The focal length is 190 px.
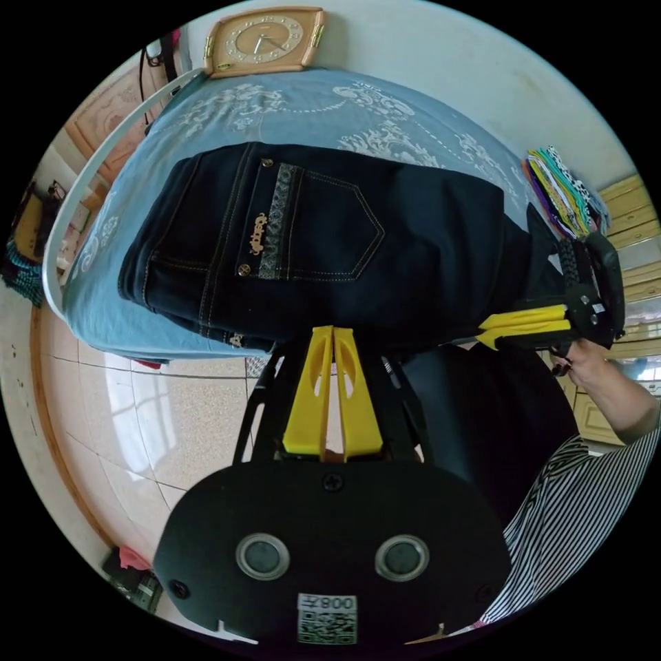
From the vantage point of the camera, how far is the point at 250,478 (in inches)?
1.83

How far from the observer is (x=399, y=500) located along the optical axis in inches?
1.64

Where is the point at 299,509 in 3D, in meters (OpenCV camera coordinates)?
(-0.009, 0.047, 0.040)

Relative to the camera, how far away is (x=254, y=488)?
0.044 m

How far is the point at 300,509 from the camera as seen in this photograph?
40mm

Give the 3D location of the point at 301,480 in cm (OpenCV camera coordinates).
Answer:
(-0.9, 4.2, 4.8)

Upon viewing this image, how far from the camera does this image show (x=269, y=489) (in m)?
0.044

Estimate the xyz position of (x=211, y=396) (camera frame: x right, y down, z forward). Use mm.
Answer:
(-708, 342, 970)

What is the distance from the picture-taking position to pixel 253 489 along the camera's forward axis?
0.144 feet

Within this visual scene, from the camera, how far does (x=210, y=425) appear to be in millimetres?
958

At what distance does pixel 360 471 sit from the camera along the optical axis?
1.95 inches

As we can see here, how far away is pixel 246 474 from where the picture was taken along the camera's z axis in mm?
47
